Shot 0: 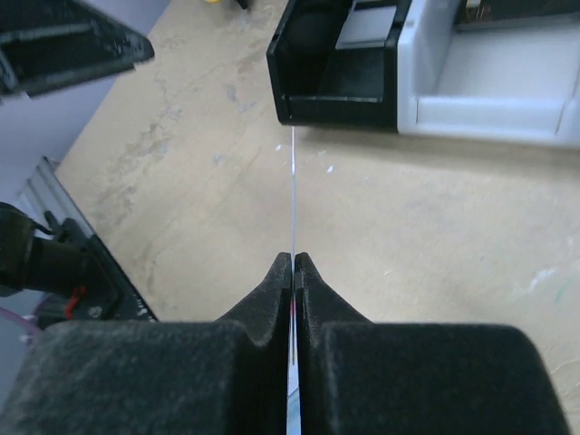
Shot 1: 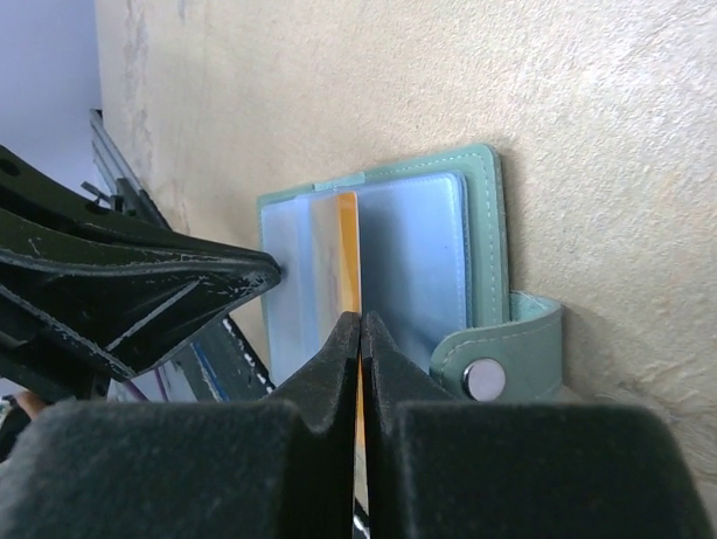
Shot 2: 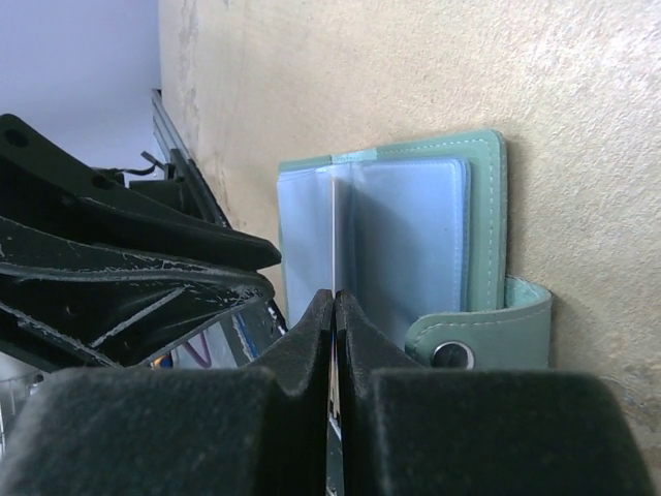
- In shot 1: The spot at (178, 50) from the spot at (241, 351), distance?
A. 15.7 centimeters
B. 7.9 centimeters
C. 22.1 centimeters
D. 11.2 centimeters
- C
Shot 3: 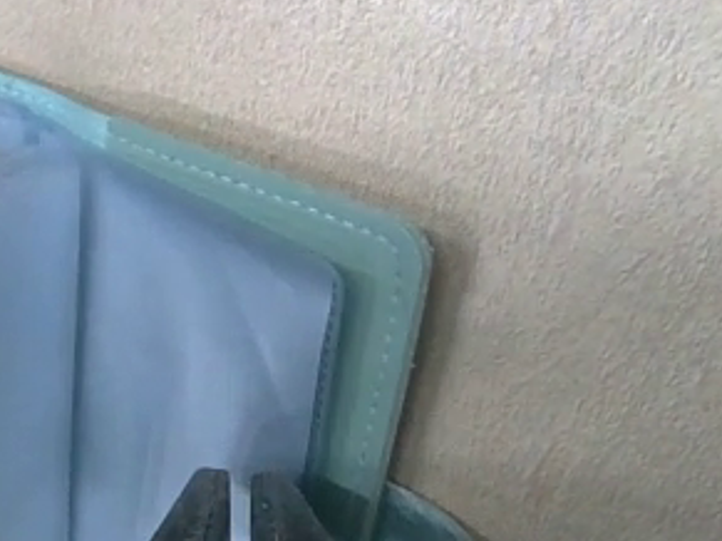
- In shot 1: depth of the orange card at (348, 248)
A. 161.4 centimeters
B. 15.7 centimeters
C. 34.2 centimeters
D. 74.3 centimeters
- B
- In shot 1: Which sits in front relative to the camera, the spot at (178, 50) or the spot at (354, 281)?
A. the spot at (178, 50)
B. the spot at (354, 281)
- B
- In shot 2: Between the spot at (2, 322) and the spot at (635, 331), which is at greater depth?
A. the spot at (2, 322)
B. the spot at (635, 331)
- A
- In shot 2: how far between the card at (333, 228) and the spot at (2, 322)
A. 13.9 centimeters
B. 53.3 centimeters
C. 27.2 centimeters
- A
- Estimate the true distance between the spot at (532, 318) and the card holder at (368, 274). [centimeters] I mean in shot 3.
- 2.3 centimeters
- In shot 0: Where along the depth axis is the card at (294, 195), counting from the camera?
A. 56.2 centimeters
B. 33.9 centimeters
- B
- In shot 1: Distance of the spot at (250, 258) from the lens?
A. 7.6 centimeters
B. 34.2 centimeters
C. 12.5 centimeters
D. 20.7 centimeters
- D
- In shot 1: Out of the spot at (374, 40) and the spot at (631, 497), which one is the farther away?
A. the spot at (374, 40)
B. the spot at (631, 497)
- A
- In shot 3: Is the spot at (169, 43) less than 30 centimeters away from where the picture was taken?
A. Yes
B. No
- A
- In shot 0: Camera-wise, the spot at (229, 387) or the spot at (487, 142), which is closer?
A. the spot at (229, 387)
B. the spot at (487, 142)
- A
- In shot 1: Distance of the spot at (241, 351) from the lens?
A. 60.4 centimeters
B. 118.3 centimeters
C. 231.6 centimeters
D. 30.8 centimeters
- D
